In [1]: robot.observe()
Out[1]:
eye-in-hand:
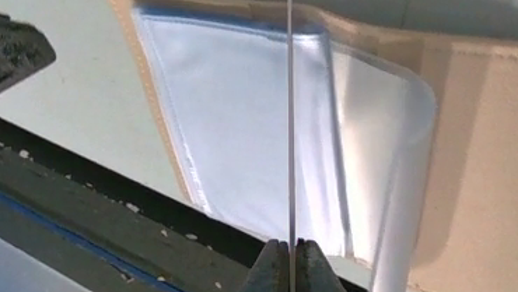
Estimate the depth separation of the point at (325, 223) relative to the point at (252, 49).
I'd say 3.8 centimeters.

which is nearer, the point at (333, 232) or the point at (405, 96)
Should be the point at (405, 96).

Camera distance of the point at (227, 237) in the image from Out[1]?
Roughly 27.8 centimeters from the viewpoint.

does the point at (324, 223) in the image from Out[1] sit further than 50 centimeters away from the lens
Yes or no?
no

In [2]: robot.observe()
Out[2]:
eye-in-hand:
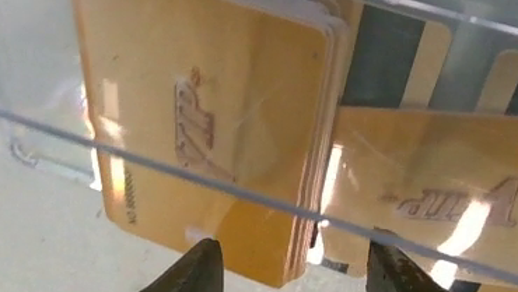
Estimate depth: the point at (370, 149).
It's about 14.1 centimeters away.

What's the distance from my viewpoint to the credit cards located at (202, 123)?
It's about 14.2 centimeters away.

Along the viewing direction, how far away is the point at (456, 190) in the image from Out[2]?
The depth is 14.1 centimeters.

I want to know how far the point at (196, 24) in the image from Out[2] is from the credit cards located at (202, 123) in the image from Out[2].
Roughly 2.4 centimeters in a straight line.

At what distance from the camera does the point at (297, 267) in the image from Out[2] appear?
16.7 centimeters, roughly.

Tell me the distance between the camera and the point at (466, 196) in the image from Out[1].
That's 18.0 centimeters.

